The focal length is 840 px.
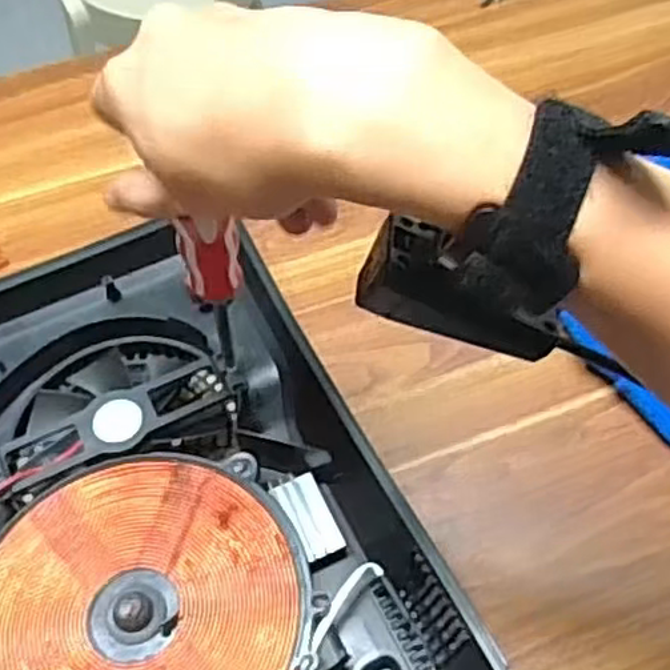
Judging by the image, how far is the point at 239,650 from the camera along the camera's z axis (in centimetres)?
38.5

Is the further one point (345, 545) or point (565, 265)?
point (345, 545)

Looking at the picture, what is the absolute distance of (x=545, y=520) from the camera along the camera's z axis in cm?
46.3

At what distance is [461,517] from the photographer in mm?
463

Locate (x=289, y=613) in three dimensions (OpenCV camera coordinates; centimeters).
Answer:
(-2.0, 12.9, 39.3)

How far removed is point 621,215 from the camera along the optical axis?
230 mm

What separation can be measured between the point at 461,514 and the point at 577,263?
258 mm

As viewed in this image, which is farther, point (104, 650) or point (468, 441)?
point (468, 441)

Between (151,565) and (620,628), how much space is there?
0.791 feet

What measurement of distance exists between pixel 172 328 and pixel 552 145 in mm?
320

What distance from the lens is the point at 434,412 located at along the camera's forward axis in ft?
1.66

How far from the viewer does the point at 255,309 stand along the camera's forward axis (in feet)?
1.66

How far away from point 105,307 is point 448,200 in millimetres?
335

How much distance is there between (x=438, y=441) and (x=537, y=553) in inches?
3.38

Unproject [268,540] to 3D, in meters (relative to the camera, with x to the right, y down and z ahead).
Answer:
(-0.031, 0.099, 0.411)

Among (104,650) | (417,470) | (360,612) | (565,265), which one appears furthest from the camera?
(417,470)

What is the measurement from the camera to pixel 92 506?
1.403 feet

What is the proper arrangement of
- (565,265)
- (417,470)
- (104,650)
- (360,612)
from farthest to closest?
(417,470), (360,612), (104,650), (565,265)

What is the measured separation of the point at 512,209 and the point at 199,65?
0.11m

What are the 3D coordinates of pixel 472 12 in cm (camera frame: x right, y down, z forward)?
(12.0, -27.7, 72.0)

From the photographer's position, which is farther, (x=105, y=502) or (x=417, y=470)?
(x=417, y=470)

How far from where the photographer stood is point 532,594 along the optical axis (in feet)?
1.45

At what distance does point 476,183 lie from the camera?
0.23 m
